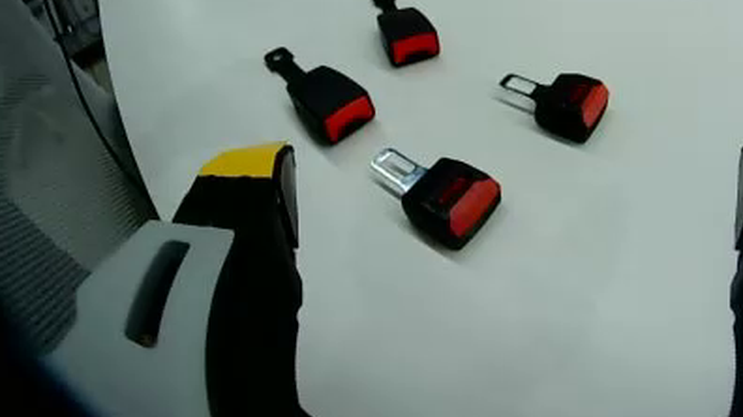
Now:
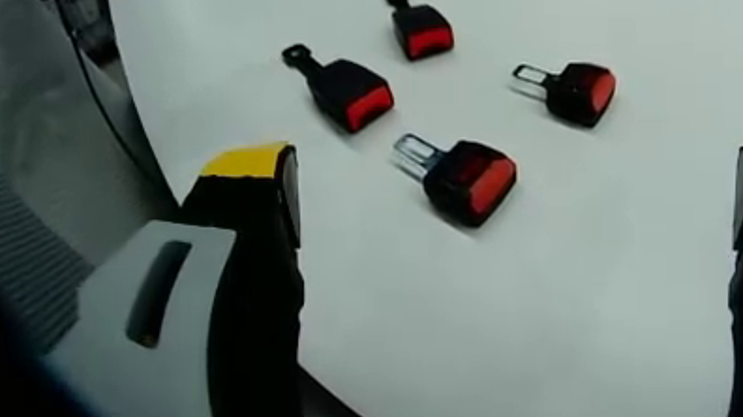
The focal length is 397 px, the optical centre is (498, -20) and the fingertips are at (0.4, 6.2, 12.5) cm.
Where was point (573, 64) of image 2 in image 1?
[564, 75]
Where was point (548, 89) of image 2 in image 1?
[538, 101]
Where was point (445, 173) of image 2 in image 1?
[424, 194]
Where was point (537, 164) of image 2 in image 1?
[524, 180]
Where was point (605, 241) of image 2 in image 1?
[593, 263]
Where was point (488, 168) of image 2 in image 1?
[470, 189]
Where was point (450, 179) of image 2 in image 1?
[429, 201]
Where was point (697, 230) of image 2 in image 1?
[689, 248]
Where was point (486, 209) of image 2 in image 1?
[467, 232]
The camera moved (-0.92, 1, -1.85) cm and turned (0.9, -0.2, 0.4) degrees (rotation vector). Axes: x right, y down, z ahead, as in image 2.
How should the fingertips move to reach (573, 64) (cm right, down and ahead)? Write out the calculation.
Same point in image 1: (564, 75)
Lens distortion: small
With the camera's turn undone = (564, 75) rotated by (-0.9, 0.2, -0.4) degrees = (566, 81)
Shift in y = 81 - 64 = 17 px
Pixels from centre = 81 - (-20) = 101 px
Depth = (focal length * move down - pixels from centre * move ahead) / shift = (397 * 1 - 101 * (-1.85)) / 17 = (397 - (-186.85)) / 17 = 583.85 / 17 = 34.3 cm
Right of the camera ≈ 6.6 cm
Down from the camera ≈ 7.5 cm
Offset = (right, down, depth) - fingertips = (6.6, 7.5, 34.3) - (0.4, 6.2, 12.5) = (6.2, 1.3, 21.8) cm
If I closed now, would that point be between the fingertips? no
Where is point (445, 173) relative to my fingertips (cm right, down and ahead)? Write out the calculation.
Same point in image 1: (424, 194)
Lens distortion: too large to triangulate
Depth by eye ≈ 23.3 cm
Right of the camera ≈ -3.4 cm
Down from the camera ≈ 12.5 cm
Offset = (right, down, depth) - fingertips = (-3.4, 12.5, 23.3) - (0.4, 6.2, 12.5) = (-3.8, 6.3, 10.8) cm
If I closed now, would that point be between the fingertips? no
